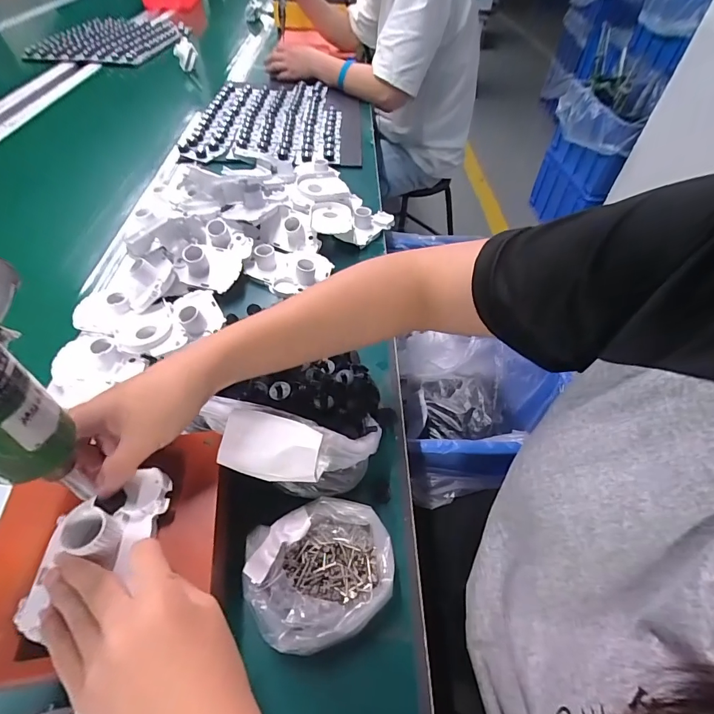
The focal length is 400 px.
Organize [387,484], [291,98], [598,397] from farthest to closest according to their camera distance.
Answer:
[291,98], [387,484], [598,397]

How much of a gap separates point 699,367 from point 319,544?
0.939 ft

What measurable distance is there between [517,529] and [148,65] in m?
1.438

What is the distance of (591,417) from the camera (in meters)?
0.254

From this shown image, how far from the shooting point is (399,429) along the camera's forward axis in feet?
1.397

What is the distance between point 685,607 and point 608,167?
1510 millimetres

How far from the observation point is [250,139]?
2.711 ft

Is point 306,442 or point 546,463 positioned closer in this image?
point 546,463

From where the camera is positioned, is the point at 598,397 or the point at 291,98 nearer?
the point at 598,397

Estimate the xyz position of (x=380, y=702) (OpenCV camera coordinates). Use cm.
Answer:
(1.7, 24.5, 28.5)

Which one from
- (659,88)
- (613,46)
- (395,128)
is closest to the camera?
(395,128)

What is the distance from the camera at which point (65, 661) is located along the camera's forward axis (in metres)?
0.215

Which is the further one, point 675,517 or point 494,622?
point 494,622

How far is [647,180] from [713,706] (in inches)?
59.08

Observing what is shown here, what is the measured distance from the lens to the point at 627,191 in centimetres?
128.0

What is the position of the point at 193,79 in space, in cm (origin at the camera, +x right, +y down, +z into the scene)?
(-45.3, -76.8, 110.9)

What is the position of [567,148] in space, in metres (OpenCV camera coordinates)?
(0.767, -0.761, 1.466)

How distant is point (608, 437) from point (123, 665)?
28.7 centimetres

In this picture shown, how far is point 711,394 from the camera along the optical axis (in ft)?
0.658

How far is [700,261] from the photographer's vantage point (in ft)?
0.641

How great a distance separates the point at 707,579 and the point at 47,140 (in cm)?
176.2

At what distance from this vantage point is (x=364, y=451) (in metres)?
0.345

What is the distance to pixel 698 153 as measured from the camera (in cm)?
119.5
